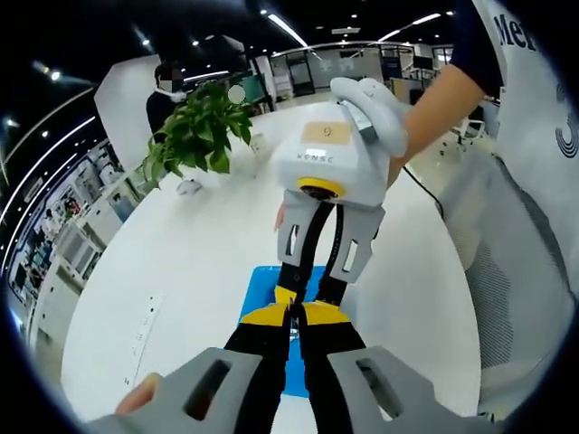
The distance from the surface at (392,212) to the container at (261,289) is 29.2cm.
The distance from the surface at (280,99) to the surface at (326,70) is 185.1cm.
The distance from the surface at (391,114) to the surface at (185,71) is 595.7cm.
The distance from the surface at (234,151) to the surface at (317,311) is 89.6cm.
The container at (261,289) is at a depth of 26.7cm.
